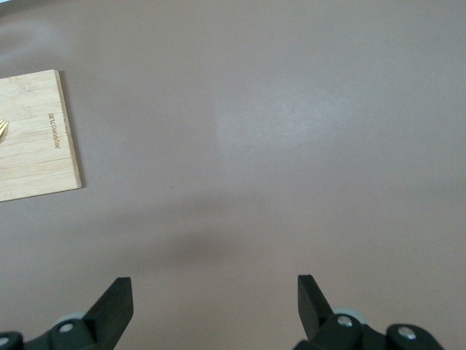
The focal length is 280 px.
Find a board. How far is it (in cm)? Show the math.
Pixel: (38, 157)
Edge pixels: (20, 76), (41, 194)
Size in pixels = √((41 − 20)² + (194 − 76)²) = 120 px
Actual size ≈ 23.2 cm
Distance from the camera = focal length × actual size / size in pixels = 280 × 23.2 / 120 = 54.1 cm
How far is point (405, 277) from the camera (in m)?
0.57
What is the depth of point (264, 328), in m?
0.58
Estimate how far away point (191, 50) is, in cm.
54.8
